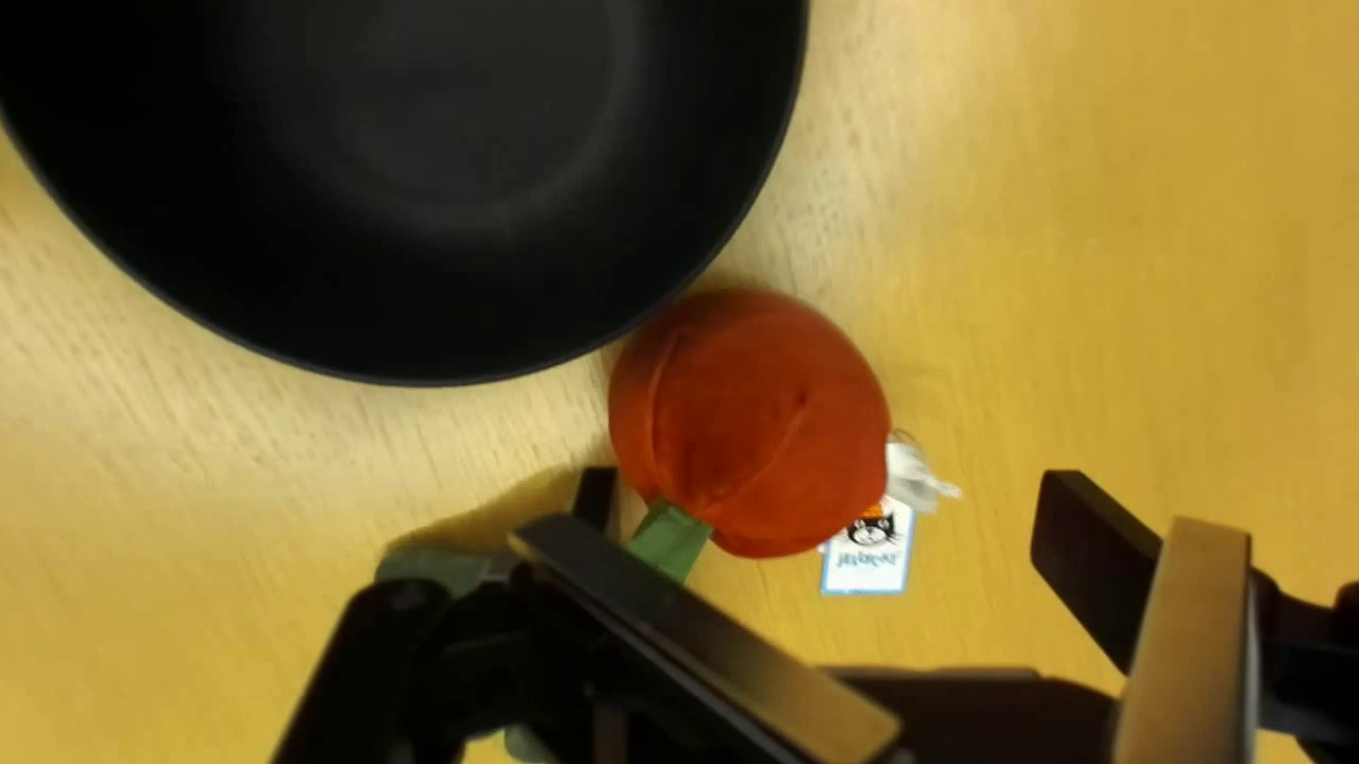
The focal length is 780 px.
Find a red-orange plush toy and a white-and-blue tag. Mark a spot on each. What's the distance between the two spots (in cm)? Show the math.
Red-orange plush toy: at (750, 420), depth ≈ 20.8 cm
White-and-blue tag: at (867, 550), depth ≈ 29.5 cm
Offset across the image ≈ 7.4 cm
Depth offset = 29.5 - 20.8 = 8.7 cm
Distance = sqrt(offset across the image^2 + depth offset^2) = sqrt(7.4^2 + 8.7^2) = 11.4 cm
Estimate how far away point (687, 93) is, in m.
0.221
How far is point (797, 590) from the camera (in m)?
0.295
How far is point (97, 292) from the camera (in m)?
0.233
